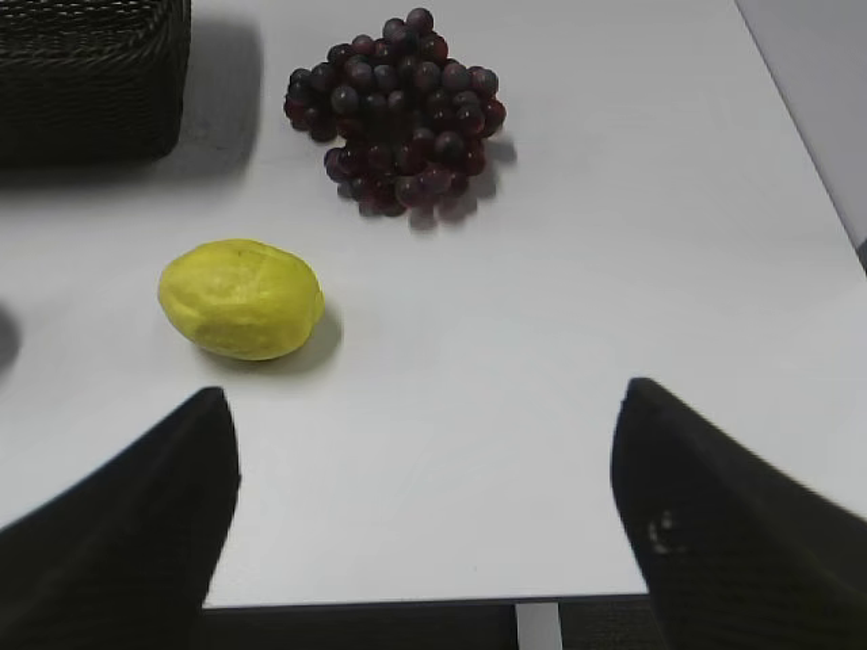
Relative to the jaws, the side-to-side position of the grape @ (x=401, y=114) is 1.2 centimeters left.
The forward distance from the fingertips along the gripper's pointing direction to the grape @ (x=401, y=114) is 34.4 centimeters.
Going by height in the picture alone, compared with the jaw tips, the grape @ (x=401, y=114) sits higher.
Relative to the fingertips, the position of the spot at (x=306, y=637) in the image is lower.
